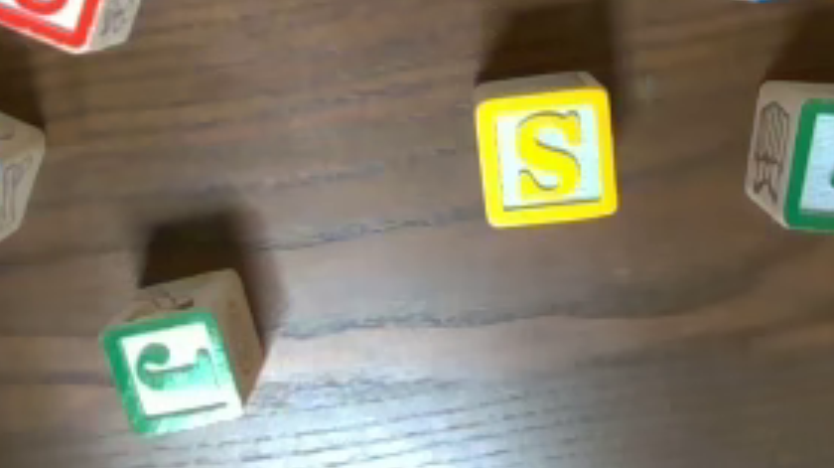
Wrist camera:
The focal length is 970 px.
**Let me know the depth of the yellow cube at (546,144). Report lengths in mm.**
220 millimeters

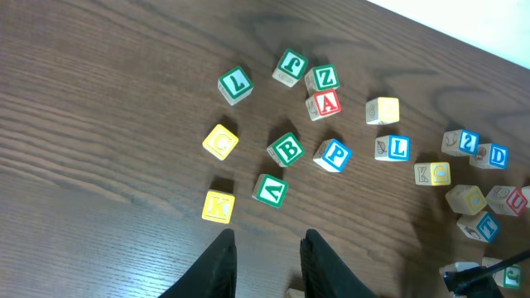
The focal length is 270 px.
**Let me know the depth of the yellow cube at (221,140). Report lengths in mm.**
297 millimeters

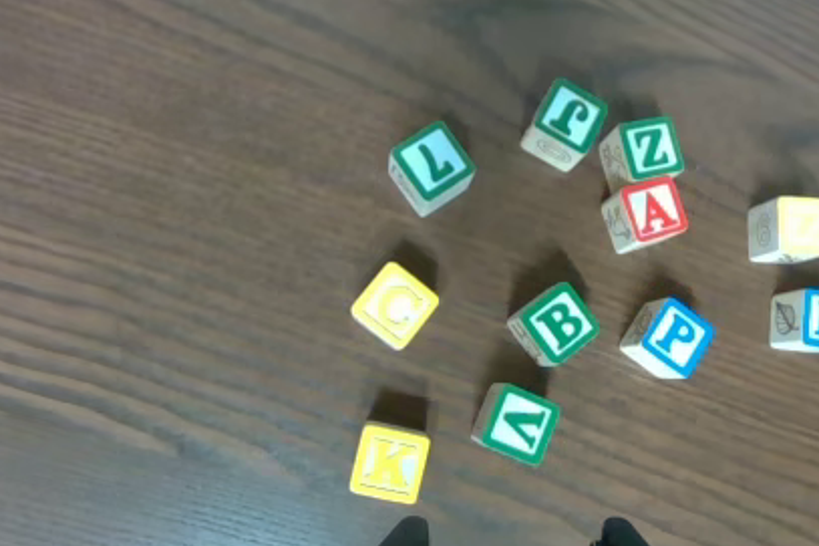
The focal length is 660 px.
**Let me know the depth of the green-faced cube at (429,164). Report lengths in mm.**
304 millimeters

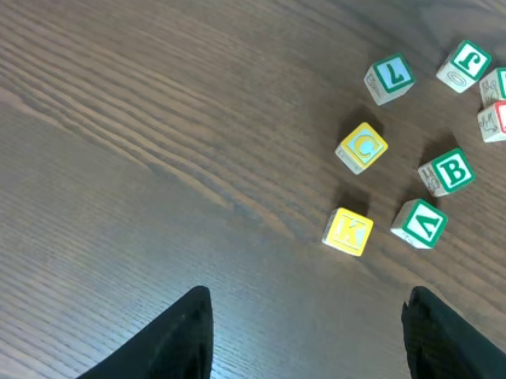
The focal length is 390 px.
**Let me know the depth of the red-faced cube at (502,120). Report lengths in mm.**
339 millimeters

